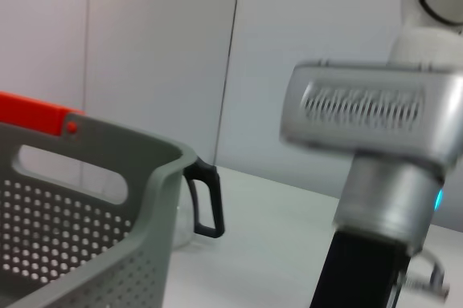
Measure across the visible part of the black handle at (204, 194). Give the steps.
True size ≈ 10.7 cm
Endpoints: (197, 158), (213, 238)
Size in pixels = √((213 − 197)² + (238 − 158)²) = 82 px
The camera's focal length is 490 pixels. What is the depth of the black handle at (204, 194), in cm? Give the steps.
Distance = focal length × true size ÷ size in pixels = 490 × 10.7 ÷ 82 = 63.9 cm
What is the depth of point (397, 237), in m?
0.284
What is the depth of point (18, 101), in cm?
40.1
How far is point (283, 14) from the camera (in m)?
0.889
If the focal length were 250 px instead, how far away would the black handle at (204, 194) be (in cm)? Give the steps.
Distance = focal length × true size ÷ size in pixels = 250 × 10.7 ÷ 82 = 32.6 cm
